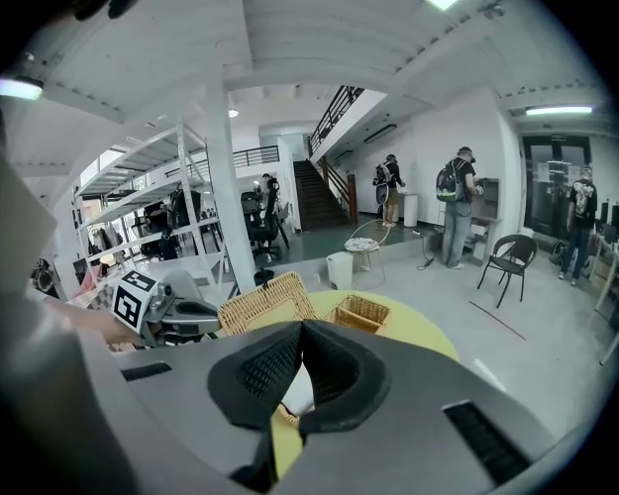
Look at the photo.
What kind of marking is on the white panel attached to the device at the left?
It has a black-and-white square marker pattern, like a fiducial tag.
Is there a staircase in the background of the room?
Yes, a staircase leads up at the back of the room.
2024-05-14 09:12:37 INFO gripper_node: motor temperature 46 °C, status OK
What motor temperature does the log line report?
The log line reports a motor temperature of 46 °C.
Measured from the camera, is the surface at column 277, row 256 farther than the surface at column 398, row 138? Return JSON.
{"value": false}
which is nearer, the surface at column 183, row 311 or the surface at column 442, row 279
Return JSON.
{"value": "surface at column 183, row 311"}
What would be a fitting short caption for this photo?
Gripper over a yellow table in a busy workshop
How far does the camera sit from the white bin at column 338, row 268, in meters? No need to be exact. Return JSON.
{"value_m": 1.6}
